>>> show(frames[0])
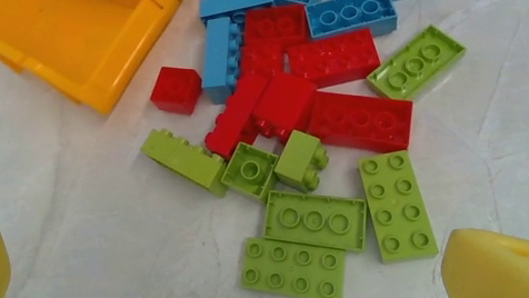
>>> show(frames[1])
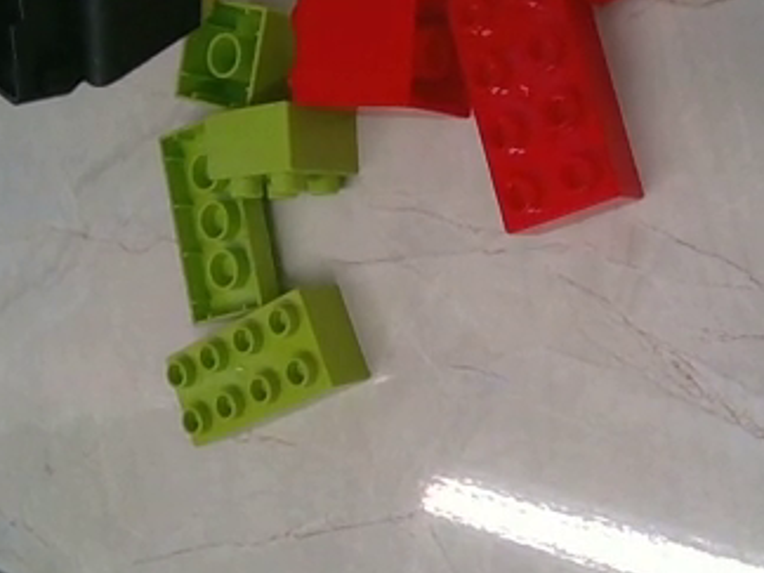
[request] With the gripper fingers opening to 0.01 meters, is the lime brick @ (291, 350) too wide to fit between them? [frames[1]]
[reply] yes
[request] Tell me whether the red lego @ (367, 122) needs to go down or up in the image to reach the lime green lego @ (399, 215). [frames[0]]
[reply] down
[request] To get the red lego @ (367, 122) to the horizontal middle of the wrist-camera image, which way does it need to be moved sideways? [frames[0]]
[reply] left
